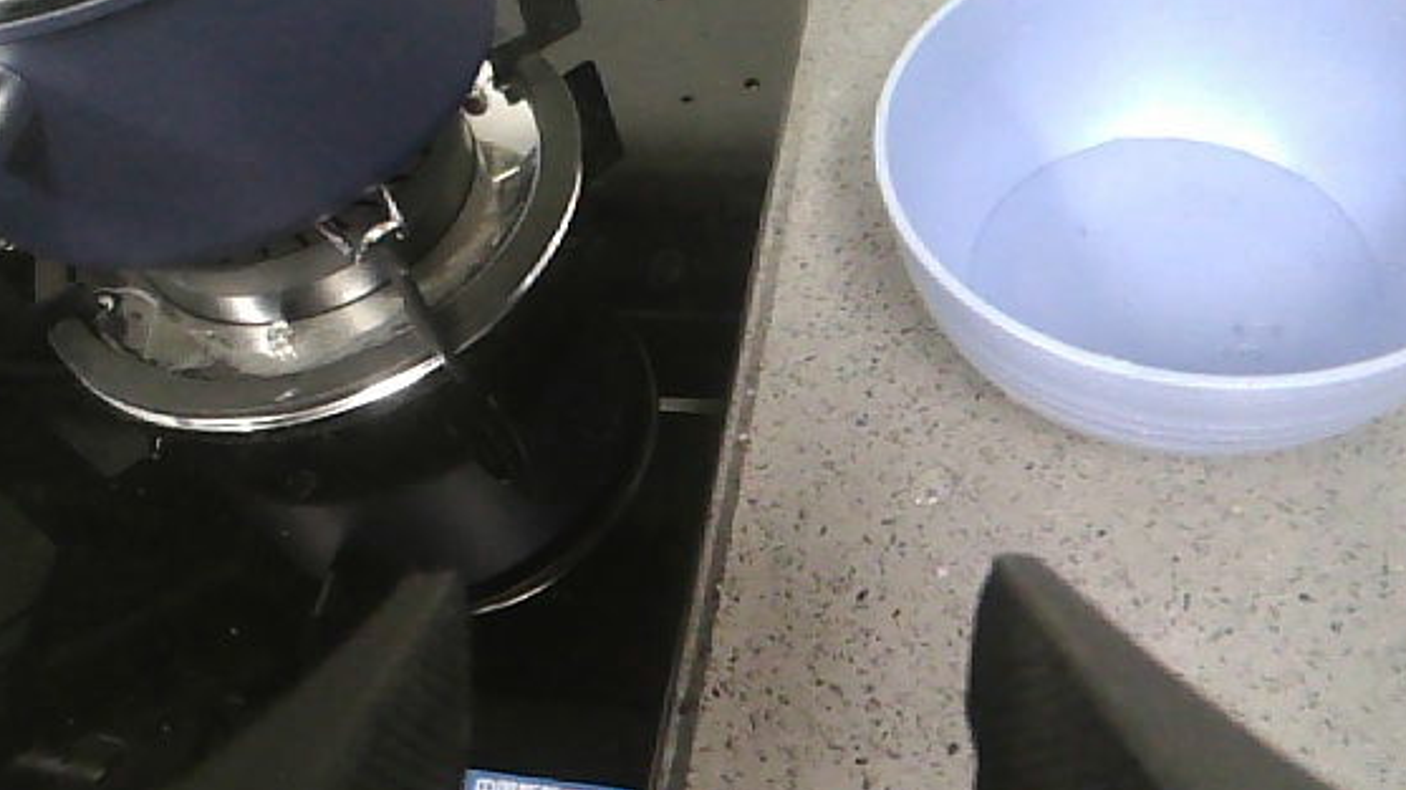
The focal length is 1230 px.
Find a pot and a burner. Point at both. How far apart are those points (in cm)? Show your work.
Pot: pixel (205, 3), depth ≈ 26.1 cm
Burner: pixel (311, 329), depth ≈ 36.8 cm
Offset across the image ≈ 7.1 cm
Depth offset = 36.8 - 26.1 = 10.7 cm
Straight-line distance = sqrt(offset across the image^2 + depth offset^2) = sqrt(7.1^2 + 10.7^2) = 12.8 cm
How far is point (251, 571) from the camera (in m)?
0.328
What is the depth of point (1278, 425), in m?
0.256
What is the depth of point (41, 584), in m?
0.334
